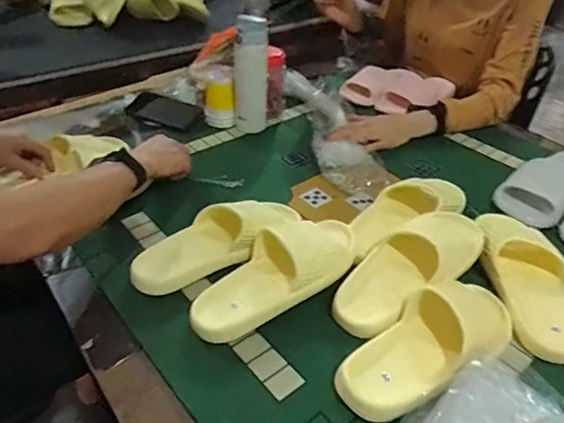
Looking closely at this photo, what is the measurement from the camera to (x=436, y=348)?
0.56m

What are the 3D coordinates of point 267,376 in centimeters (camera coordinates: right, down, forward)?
(-1.6, 18.8, 55.1)

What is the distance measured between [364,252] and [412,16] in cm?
71.1

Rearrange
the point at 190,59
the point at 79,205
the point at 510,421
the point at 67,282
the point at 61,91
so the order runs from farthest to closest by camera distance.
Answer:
the point at 190,59 → the point at 61,91 → the point at 67,282 → the point at 79,205 → the point at 510,421

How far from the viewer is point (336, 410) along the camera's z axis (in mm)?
519

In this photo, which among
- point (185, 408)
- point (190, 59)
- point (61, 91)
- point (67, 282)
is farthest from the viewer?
point (190, 59)

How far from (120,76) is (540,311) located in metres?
0.88

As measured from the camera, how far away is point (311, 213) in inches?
30.95

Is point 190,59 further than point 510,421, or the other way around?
point 190,59

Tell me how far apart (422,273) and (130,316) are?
1.234ft

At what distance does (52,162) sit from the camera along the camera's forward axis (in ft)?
2.60

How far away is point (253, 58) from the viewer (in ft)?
2.90

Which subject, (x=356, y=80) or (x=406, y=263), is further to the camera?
(x=356, y=80)

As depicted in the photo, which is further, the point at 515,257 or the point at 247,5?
the point at 247,5

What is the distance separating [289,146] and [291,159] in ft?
0.13

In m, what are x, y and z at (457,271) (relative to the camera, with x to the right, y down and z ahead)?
(0.233, 0.080, 0.640)

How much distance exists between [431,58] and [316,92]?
1.055 ft

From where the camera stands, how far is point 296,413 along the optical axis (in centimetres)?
51.9

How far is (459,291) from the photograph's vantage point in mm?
611

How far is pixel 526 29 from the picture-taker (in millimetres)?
971

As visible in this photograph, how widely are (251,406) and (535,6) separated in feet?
3.01

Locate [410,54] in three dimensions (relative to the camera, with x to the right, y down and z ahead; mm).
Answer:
(311, -381, 1169)

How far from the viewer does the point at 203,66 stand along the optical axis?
3.417 ft
